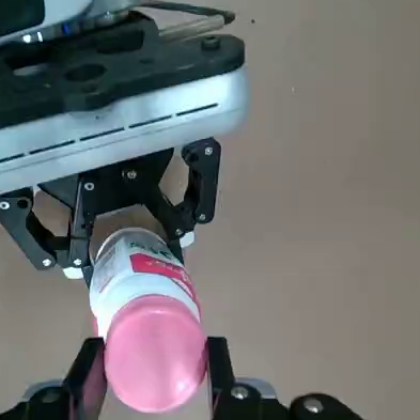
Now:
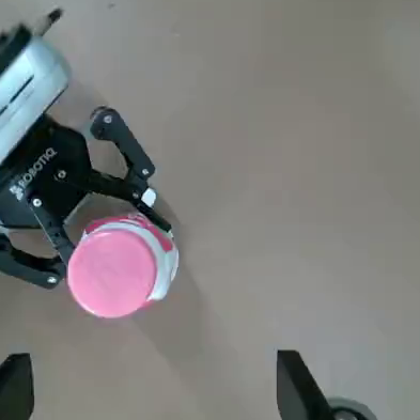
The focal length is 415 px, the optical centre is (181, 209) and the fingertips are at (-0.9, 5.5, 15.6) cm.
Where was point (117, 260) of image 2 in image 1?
[171, 348]
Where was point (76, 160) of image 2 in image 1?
[152, 170]
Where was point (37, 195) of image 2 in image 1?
[95, 179]
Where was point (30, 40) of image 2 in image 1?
[240, 66]
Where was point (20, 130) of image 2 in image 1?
[162, 145]
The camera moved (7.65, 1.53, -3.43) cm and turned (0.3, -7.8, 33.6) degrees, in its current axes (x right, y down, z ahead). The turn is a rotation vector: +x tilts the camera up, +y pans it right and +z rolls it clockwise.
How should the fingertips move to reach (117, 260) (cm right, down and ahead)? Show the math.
Same point in image 1: (171, 348)
Lens distortion: small
With the camera's turn undone = (171, 348) rotated by (-0.3, 7.8, -33.6) degrees = (306, 319)
Parallax in x = 306 - 117 = 189 px
Pixels from centre = 306 - 181 = 125 px
Depth = (focal length × move right - pixels from centre × move ahead) / parallax = (415 × 7.65 - 125 × (-3.43)) / 189 = (3174.75 - (-428.75)) / 189 = 3603.5 / 189 = 19.1 cm
Right of the camera = (x - centre x) × depth / focal length = (117 - 181) × 19.1 / 415 = -2.9 cm
Down from the camera = (y - centre y) × depth / focal length = (260 - 209) × 19.1 / 415 = 2.3 cm
From the fingertips = (right, down, depth) - fingertips = (-2.9, 2.3, 19.1) - (-0.9, 5.5, 15.6) = (-2.0, -3.2, 3.5) cm
Would closing now pinch that exact spot? no
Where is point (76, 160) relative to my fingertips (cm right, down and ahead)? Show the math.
Same point in image 1: (152, 170)
Lens distortion: small
With the camera's turn undone = (152, 170) rotated by (-0.3, 7.8, -33.6) degrees = (189, 179)
Parallax in x = 189 - 76 = 113 px
Pixels from centre = 189 - 181 = 8 px
Depth = (focal length × move right - pixels from centre × move ahead) / parallax = (415 × 7.65 - 8 × (-3.43)) / 113 = (3174.75 - (-27.44)) / 113 = 3202.19 / 113 = 28.3 cm
Right of the camera = (x - centre x) × depth / focal length = (76 - 181) × 28.3 / 415 = -7.2 cm
Down from the camera = (y - centre y) × depth / focal length = (160 - 209) × 28.3 / 415 = -3.3 cm
From the fingertips = (right, down, depth) - fingertips = (-7.2, -3.3, 28.3) - (-0.9, 5.5, 15.6) = (-6.3, -8.8, 12.7) cm
Would closing now pinch that exact spot? no
